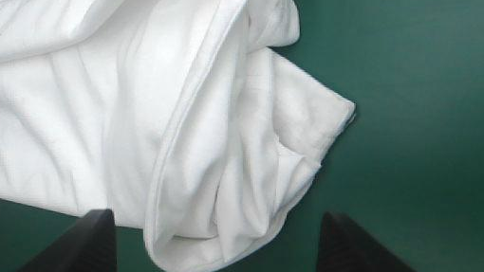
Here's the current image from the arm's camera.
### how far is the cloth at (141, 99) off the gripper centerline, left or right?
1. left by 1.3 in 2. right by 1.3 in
1

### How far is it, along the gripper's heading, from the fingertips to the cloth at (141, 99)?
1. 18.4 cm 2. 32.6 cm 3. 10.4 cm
3

